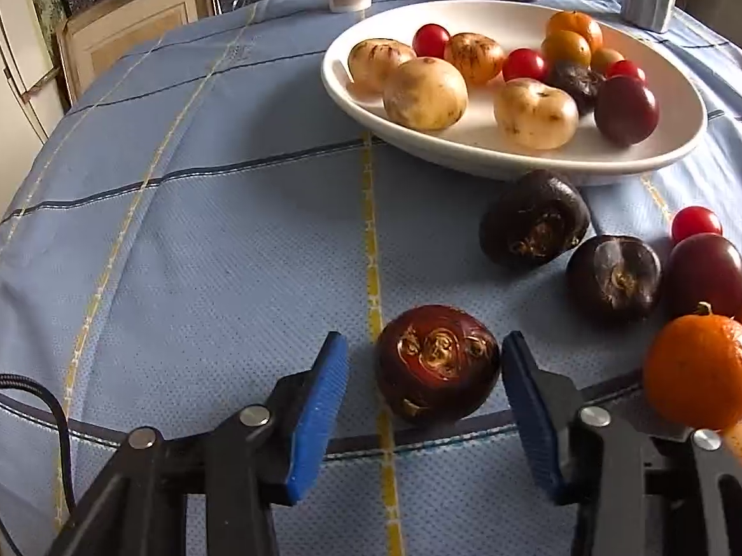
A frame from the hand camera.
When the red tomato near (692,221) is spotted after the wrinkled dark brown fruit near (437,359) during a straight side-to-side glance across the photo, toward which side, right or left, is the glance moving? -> right
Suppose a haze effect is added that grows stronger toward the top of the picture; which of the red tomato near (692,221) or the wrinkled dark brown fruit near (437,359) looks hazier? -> the red tomato
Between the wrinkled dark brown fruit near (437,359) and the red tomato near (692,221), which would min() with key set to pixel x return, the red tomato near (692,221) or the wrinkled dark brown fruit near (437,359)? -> the wrinkled dark brown fruit
